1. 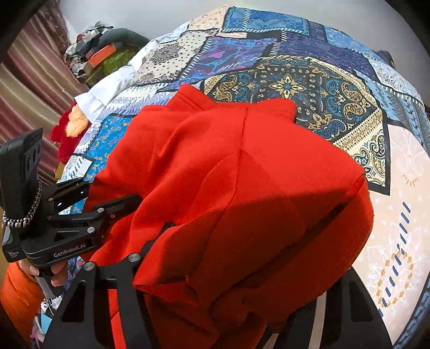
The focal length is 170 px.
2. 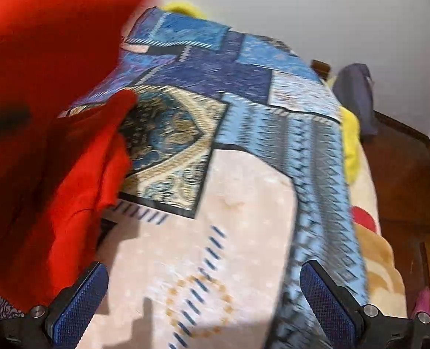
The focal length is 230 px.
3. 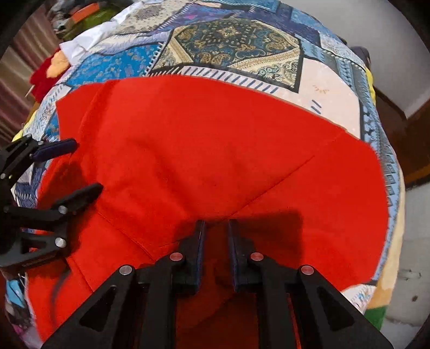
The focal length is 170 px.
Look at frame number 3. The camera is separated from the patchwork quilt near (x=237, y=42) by 19.6 centimetres.
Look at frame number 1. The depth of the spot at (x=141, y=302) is 4.9 centimetres.
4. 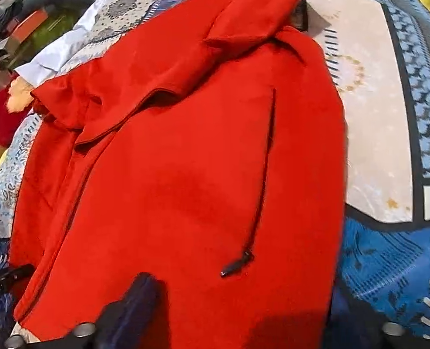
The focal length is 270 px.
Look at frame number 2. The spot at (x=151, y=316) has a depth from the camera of 15.2 centimetres.
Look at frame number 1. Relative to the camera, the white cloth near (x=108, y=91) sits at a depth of 40.4 centimetres.
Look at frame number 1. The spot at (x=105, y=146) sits 29.4 centimetres from the camera.
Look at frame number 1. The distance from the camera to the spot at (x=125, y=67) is 45.4 centimetres.
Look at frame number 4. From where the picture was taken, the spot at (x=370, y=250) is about 12.5 centimetres away.
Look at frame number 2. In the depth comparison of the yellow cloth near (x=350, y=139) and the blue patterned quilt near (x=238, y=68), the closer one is the yellow cloth.
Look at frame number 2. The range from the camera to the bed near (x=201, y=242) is 19.8 centimetres.
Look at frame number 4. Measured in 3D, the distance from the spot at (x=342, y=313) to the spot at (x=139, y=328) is 7.3 centimetres.
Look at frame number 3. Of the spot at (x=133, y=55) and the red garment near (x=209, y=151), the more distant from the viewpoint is the spot at (x=133, y=55).
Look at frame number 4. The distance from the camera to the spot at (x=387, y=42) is 19.6 centimetres.
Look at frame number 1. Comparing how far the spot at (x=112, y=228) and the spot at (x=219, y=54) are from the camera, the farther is the spot at (x=219, y=54).
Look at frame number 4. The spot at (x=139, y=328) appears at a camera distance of 8.3 centimetres.
